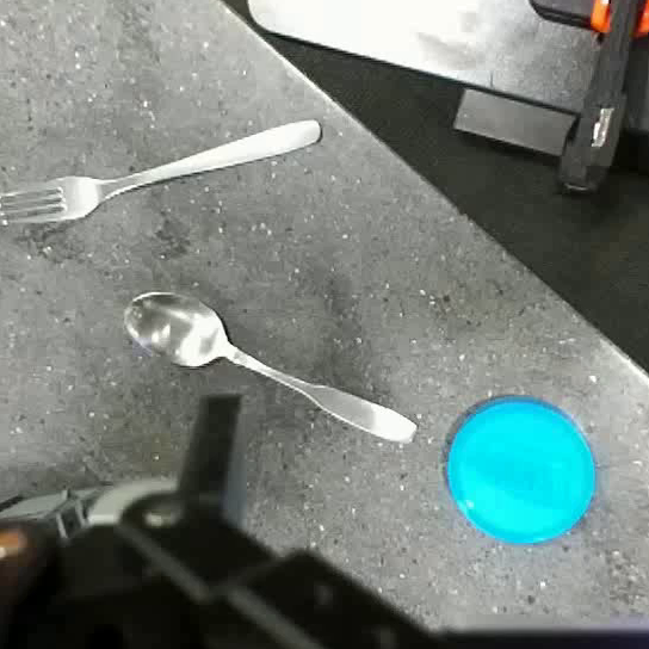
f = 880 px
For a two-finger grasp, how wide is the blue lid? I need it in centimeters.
7.2 cm
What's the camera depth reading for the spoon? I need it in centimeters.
47.4 cm
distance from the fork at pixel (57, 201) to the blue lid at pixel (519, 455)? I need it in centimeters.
28.9 cm
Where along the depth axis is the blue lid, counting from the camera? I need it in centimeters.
43.9 cm
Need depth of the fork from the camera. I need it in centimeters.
49.6 cm
